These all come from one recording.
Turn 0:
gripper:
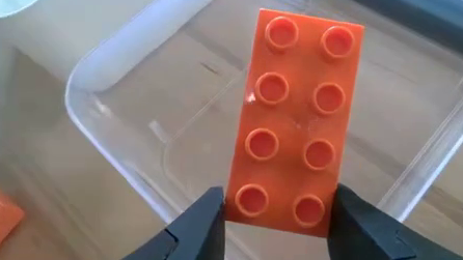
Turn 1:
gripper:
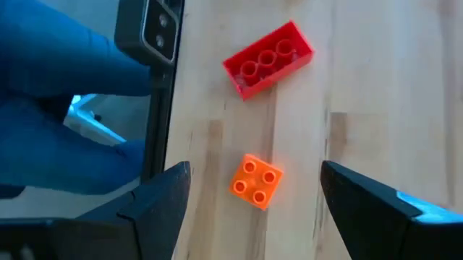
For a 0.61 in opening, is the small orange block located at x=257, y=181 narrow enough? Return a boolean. false
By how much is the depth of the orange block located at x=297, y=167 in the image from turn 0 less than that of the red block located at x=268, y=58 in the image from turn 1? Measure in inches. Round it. 3 in
